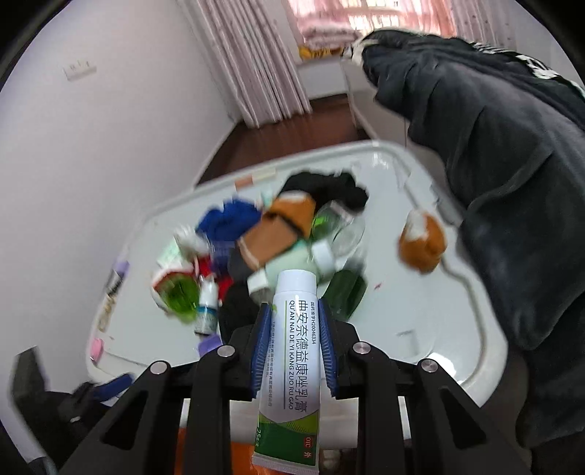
The distance from the camera to the white lid @ [297, 281] comes out to 129 mm.
Along the camera's viewing axis, the point at [300, 133] is 1416 mm out.
The distance from the camera to the point at [216, 261] comes out to 249 mm.
The picture puts the point at [405, 324] at a depth of 187 mm.
